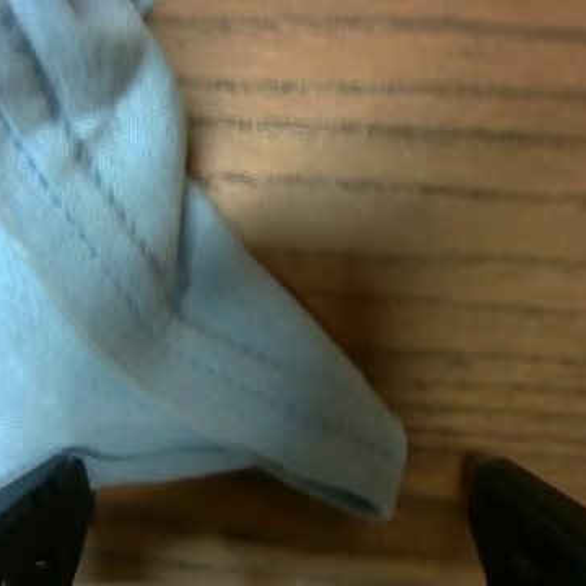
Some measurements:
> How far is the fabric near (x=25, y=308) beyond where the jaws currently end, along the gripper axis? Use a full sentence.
Projected onto the approach axis, the distance from the fingertips to the fabric near (x=25, y=308) comes to 1.4 centimetres.
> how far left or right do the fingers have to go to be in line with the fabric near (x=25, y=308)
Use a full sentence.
Centering the tool tip on the fabric near (x=25, y=308) calls for a sideways translation of 4.6 centimetres to the left.
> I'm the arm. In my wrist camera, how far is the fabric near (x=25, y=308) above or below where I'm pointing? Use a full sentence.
To bring the jaws onto the fabric near (x=25, y=308) vertically in the wrist view, the gripper should travel 2.8 centimetres up.
